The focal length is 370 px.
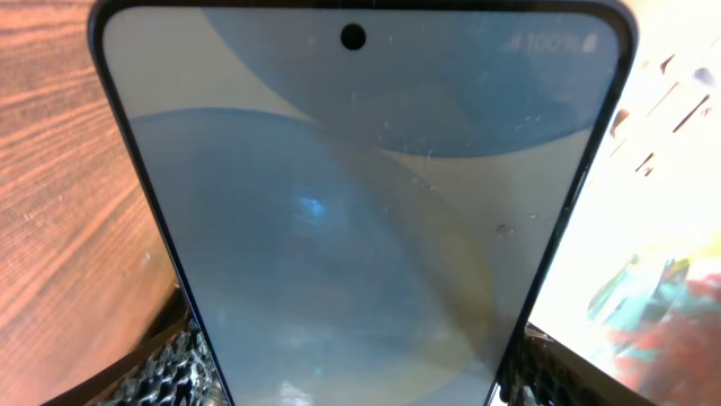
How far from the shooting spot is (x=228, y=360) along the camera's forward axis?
95 mm

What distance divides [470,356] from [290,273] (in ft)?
0.163

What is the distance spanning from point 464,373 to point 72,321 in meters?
0.268

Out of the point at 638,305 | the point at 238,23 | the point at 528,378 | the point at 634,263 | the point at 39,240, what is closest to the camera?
the point at 238,23

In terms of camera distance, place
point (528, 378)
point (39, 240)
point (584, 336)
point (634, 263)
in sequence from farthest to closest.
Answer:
point (584, 336), point (634, 263), point (39, 240), point (528, 378)

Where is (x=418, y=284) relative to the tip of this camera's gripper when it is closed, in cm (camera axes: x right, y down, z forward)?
(1.3, -1.6, -1.5)

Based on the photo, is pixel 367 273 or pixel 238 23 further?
pixel 367 273

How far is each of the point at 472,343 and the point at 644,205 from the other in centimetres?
114.0

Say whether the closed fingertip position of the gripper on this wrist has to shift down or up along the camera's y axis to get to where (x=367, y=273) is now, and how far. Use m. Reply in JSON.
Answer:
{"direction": "up", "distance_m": 0.019}

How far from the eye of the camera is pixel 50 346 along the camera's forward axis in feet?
0.749

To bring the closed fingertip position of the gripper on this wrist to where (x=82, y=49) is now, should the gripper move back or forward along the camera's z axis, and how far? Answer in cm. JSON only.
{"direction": "forward", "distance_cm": 7.7}

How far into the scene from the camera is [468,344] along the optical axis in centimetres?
8.9

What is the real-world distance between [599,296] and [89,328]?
4.389ft

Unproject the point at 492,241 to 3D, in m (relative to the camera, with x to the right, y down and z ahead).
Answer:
(0.026, 0.008, 0.073)

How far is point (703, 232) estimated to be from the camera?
99.1 centimetres

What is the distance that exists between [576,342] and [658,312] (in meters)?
0.270

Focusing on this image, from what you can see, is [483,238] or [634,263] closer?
[483,238]

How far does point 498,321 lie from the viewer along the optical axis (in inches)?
3.31

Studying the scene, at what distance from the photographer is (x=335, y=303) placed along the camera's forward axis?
0.084 meters

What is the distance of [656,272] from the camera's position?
1087mm

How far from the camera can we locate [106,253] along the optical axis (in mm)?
253

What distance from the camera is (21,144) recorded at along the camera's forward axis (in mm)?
158

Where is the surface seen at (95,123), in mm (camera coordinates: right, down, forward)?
(-146, -44, 198)

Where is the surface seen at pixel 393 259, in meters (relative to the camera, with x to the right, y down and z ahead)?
(0.007, 0.012, 0.076)

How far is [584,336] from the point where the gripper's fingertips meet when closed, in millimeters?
1484

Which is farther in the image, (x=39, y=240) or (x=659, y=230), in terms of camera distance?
(x=659, y=230)

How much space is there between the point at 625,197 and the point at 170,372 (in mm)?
1153
